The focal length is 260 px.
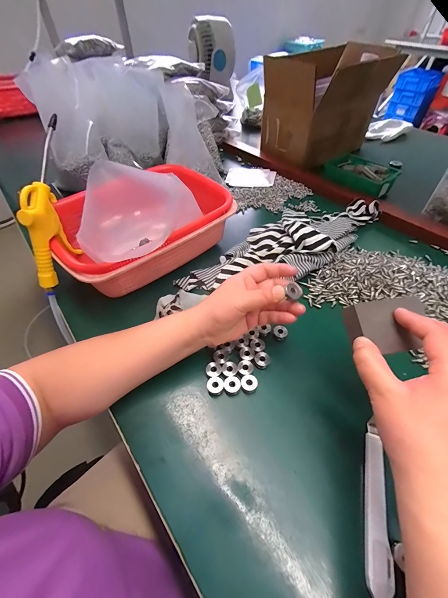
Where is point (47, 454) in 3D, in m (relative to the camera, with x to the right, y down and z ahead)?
(-0.336, 0.295, 0.496)

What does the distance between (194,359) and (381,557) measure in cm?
25.2

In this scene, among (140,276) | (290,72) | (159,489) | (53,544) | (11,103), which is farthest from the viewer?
(11,103)

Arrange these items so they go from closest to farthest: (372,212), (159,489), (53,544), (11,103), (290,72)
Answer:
(53,544), (159,489), (372,212), (290,72), (11,103)

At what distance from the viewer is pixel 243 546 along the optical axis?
227 millimetres

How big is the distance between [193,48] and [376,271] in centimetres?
109.9

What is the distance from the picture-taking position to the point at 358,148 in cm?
78.8

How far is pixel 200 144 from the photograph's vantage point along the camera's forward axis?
0.542 m

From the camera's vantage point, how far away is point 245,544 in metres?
0.228

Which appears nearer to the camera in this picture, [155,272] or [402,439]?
[402,439]

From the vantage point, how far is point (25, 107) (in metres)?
1.072

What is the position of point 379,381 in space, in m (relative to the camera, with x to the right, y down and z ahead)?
(0.123, 0.065, 0.205)

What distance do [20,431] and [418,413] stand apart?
12.54 inches

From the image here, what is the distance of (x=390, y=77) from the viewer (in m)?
0.643

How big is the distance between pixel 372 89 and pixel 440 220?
37.5 centimetres

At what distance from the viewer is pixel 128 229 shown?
49.5 cm

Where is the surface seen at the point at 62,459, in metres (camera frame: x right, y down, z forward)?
(-0.312, 0.309, 0.504)

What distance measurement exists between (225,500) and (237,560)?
0.139 ft

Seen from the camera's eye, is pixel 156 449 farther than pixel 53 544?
Yes

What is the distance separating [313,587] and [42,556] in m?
0.215

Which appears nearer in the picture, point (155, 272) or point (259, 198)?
point (155, 272)

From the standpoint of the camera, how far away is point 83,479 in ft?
1.485

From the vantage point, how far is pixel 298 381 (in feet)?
1.166
